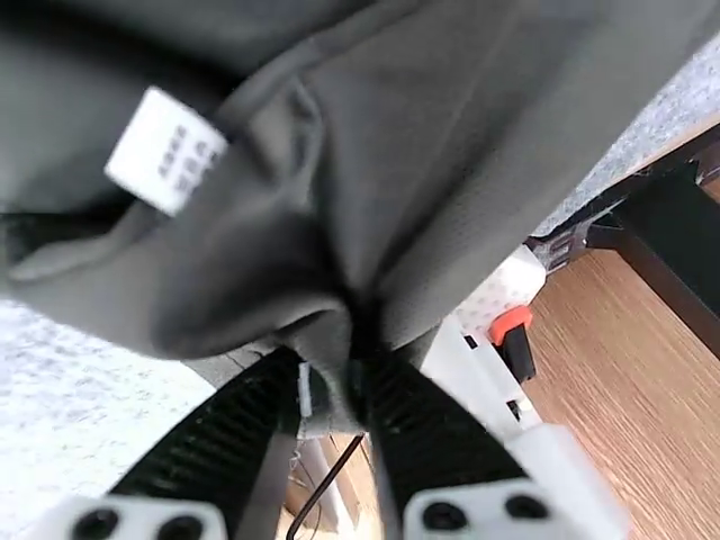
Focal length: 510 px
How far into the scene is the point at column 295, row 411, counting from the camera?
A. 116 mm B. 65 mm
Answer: A
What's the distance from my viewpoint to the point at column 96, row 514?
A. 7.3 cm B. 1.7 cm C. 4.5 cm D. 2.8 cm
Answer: A
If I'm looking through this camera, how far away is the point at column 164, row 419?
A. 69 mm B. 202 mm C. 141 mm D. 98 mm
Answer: B
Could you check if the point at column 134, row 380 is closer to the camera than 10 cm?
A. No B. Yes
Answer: A
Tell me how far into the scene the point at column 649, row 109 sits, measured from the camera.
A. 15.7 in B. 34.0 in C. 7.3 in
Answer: C
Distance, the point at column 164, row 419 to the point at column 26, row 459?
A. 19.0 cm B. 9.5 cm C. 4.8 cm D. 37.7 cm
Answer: C
